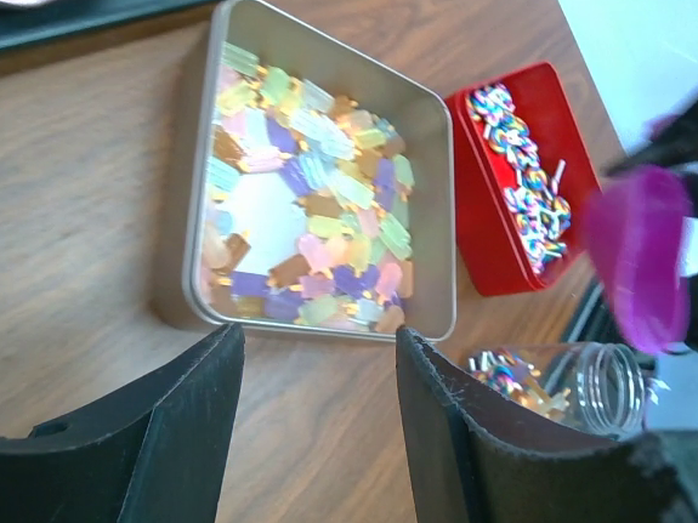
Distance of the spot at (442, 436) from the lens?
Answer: Roughly 8.4 centimetres.
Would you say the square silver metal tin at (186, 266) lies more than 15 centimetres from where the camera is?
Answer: yes
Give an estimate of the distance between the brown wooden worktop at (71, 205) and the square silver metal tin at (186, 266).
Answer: Somewhere around 7.5 centimetres.
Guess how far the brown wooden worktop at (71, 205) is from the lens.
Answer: It's roughly 23.8 centimetres from the lens.
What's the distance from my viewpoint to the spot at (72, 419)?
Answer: The spot at (72, 419) sits about 7.6 centimetres away.
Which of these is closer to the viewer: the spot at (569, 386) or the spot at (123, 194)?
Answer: The spot at (123, 194) sits closer.
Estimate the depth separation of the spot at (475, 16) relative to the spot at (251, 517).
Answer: I'd say 24.2 centimetres.
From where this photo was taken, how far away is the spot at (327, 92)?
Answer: Maybe 34.9 centimetres.
